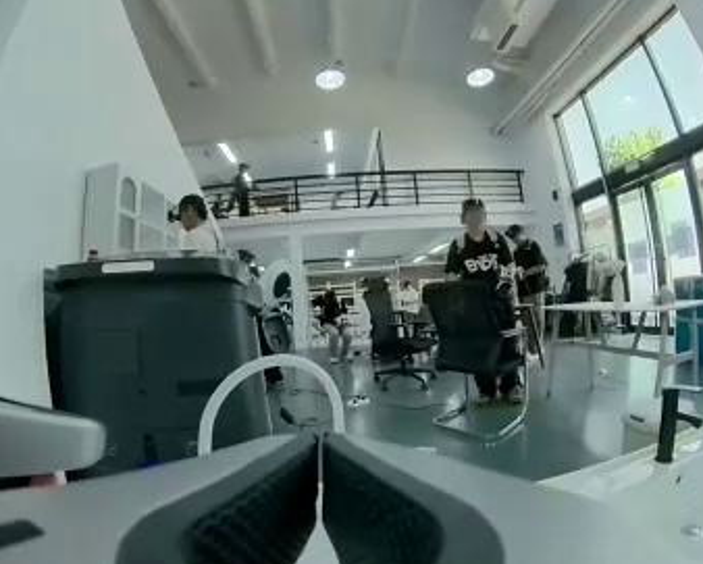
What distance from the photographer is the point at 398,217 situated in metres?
5.741

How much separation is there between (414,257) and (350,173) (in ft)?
7.023

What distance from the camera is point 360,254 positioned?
6.362 m

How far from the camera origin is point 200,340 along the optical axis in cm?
71.8

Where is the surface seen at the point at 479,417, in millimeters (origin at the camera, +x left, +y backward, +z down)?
(-890, -2004, 926)

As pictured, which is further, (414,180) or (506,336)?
(414,180)

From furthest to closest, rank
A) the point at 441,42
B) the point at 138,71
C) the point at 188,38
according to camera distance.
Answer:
the point at 441,42 → the point at 188,38 → the point at 138,71

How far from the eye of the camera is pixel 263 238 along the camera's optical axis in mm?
5712

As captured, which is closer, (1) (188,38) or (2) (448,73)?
(1) (188,38)

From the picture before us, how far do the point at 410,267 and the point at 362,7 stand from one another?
15.487 feet

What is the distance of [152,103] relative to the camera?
8.261 ft

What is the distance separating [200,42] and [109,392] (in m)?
5.963

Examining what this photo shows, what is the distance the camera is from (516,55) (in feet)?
15.097

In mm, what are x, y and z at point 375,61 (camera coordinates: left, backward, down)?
(-490, -5194, -4106)

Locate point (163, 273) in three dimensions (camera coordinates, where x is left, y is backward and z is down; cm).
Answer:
(43.2, -65.3, -2.0)

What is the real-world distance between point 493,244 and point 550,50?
178.26 inches

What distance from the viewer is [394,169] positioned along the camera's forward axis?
5.834 meters

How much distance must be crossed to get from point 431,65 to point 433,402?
5832 mm

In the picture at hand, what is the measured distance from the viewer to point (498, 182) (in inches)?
232.36

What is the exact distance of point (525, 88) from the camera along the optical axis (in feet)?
15.972

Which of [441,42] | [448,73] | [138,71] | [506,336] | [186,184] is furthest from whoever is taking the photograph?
[448,73]

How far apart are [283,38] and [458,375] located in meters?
5.889
